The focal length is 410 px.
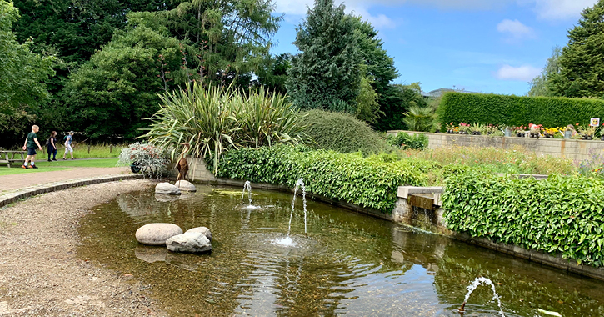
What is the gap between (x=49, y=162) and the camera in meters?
16.2

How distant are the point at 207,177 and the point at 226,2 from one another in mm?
21393

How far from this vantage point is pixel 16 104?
1608cm

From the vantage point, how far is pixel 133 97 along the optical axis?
25375 mm

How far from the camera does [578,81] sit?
2977cm

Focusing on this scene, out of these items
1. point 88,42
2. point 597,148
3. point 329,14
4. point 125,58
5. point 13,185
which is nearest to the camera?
point 13,185

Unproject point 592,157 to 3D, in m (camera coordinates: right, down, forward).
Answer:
(8.13, -0.03, 11.46)

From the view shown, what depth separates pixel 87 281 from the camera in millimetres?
3879

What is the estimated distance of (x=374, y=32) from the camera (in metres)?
32.8

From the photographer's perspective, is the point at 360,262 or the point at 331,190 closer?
the point at 360,262

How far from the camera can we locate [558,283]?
458 centimetres

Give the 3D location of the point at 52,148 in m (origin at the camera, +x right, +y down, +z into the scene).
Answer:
(-10.43, -0.40, 17.16)

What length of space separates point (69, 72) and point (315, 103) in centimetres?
1815

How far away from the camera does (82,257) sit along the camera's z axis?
4617 mm

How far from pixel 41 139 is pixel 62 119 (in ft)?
5.32

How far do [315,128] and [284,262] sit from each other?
893 cm

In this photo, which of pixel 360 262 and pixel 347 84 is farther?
pixel 347 84

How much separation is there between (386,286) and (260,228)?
2.68 metres

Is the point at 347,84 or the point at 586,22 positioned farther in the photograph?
the point at 586,22

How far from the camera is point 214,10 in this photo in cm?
2772

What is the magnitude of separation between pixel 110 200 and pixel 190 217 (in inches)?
93.3

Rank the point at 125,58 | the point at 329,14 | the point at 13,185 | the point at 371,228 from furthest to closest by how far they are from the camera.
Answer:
the point at 125,58, the point at 329,14, the point at 13,185, the point at 371,228

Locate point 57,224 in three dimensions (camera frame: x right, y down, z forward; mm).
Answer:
(-3596, 976, 6035)
